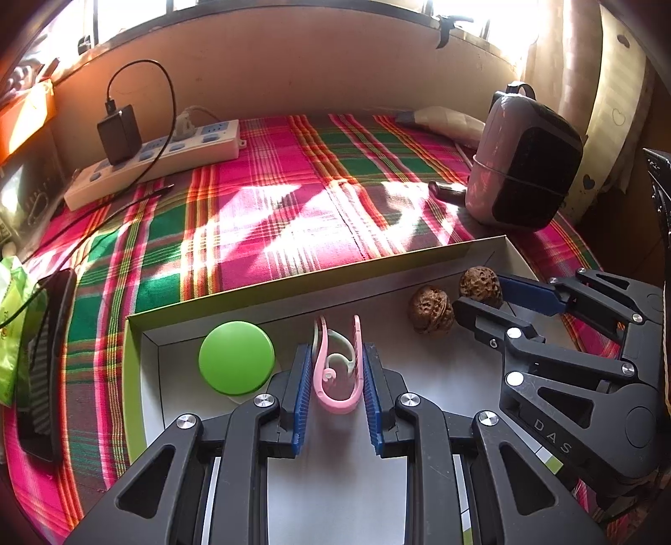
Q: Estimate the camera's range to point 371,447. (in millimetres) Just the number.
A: 108
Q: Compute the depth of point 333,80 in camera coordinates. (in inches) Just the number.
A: 12.5
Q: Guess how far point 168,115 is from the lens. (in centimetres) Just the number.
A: 27.6
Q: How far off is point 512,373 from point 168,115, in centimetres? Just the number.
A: 49.0
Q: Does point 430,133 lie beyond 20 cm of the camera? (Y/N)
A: Y
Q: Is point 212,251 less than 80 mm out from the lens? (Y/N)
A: N
